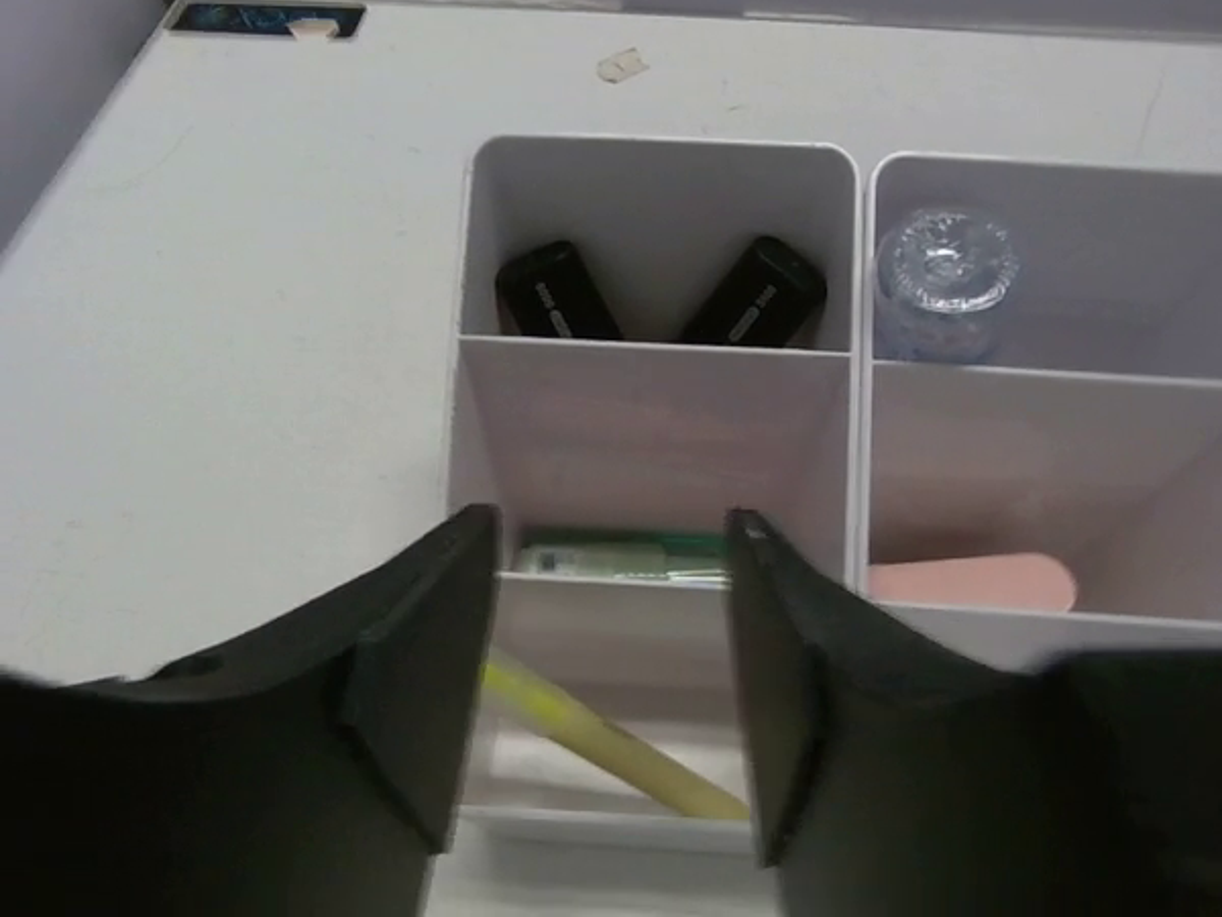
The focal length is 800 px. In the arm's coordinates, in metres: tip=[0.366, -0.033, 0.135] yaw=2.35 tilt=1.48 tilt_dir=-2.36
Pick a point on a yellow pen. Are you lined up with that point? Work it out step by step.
Yellow pen: at (601, 742)
Going straight down, the gripper lands at: (609, 618)
Error right in the image ~ -0.001 m
Error up in the image ~ -0.027 m
Image right, in the arm's axes = (cos(yaw), sin(yaw)) = (cos(2.35), sin(2.35)) = (-0.703, 0.711)
Image up, in the arm's axes = (-sin(yaw), cos(yaw)) = (-0.711, -0.703)
Move = error right * image right + error up * image up = -0.001 * (-0.703, 0.711) + (-0.027) * (-0.711, -0.703) = (0.020, 0.018) m
Target = tip + move = (0.366, -0.033) + (0.020, 0.018) = (0.386, -0.015) m
Length of the move = sqrt(0.020**2 + 0.018**2) = 0.027 m
Lined up (within 0.02 m)? 0.027 >= 0.02, so no
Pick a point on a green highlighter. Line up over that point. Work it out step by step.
Green highlighter: at (612, 555)
Going straight down, the gripper lands at: (609, 618)
Error right in the image ~ -0.001 m
Error up in the image ~ 0.046 m
Image right, in the arm's axes = (cos(yaw), sin(yaw)) = (cos(2.35), sin(2.35)) = (-0.703, 0.711)
Image up, in the arm's axes = (-sin(yaw), cos(yaw)) = (-0.711, -0.703)
Move = error right * image right + error up * image up = -0.001 * (-0.703, 0.711) + 0.046 * (-0.711, -0.703) = (-0.032, -0.033) m
Target = tip + move = (0.366, -0.033) + (-0.032, -0.033) = (0.334, -0.066) m
Length of the move = sqrt((-0.032)**2 + (-0.033)**2) = 0.046 m
Lined up already (within 0.02 m)? 0.046 >= 0.02, so no
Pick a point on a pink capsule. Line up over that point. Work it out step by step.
Pink capsule: at (974, 583)
Going straight down, the gripper lands at: (609, 618)
Error right in the image ~ 0.105 m
Error up in the image ~ 0.025 m
Image right, in the arm's axes = (cos(yaw), sin(yaw)) = (cos(2.35), sin(2.35)) = (-0.703, 0.711)
Image up, in the arm's axes = (-sin(yaw), cos(yaw)) = (-0.711, -0.703)
Move = error right * image right + error up * image up = 0.105 * (-0.703, 0.711) + 0.025 * (-0.711, -0.703) = (-0.092, 0.057) m
Target = tip + move = (0.366, -0.033) + (-0.092, 0.057) = (0.274, 0.024) m
Length of the move = sqrt((-0.092)**2 + 0.057**2) = 0.108 m
Lined up already (within 0.02 m)? 0.108 >= 0.02, so no
